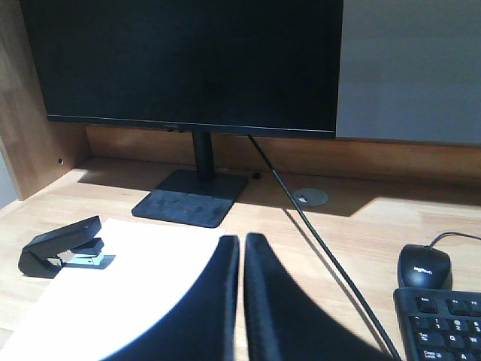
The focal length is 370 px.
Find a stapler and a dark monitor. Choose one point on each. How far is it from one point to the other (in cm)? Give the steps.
Stapler: at (40, 261), depth ~ 53.3 cm
Dark monitor: at (201, 67), depth ~ 55.9 cm
Difference in the image plane ~ 36.3 cm
Depth difference = 55.9 - 53.3 = 2.6 cm
Distance = sqrt(difference in the image plane**2 + depth difference**2) = sqrt(36.3**2 + 2.6**2) = 36.4 cm
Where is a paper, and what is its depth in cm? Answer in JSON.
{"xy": [91, 311], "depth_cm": 46.7}
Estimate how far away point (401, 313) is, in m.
0.411
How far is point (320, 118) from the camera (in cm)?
52.8
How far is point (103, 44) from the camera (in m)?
0.601
